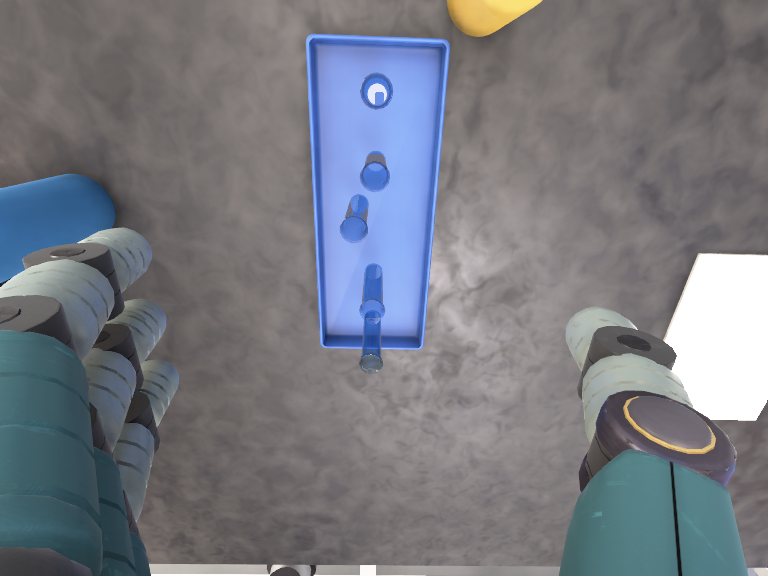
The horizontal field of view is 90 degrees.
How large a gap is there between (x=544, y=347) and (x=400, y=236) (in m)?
0.273

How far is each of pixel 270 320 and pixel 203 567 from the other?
233.6cm

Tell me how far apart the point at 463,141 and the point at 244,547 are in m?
0.831

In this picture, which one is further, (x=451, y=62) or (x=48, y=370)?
(x=451, y=62)

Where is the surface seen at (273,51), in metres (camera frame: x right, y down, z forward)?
(-0.115, -0.245, 0.400)

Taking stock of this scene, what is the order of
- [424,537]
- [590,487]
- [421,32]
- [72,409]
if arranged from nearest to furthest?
[72,409]
[590,487]
[421,32]
[424,537]

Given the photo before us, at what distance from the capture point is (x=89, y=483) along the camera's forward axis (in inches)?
2.66

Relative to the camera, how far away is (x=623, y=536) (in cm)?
8.7

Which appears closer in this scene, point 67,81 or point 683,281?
point 67,81

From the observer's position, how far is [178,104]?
42.0 cm

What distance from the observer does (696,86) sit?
0.418m

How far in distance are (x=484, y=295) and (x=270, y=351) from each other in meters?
0.314

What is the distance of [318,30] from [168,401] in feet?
1.236

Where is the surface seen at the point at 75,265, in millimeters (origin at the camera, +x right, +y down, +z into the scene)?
(-106, -8, 133)

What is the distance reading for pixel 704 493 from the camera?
0.317 feet

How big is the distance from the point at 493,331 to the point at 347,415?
0.867 feet

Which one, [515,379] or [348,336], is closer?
[348,336]

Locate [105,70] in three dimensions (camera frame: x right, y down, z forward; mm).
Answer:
(-293, -229, 405)

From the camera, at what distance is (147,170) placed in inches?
17.69

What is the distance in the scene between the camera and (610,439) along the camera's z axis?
0.389 feet

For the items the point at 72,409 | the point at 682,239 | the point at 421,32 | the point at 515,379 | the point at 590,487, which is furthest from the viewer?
the point at 515,379

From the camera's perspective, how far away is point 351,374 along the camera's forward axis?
0.579 meters

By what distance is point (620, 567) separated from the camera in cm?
8.1
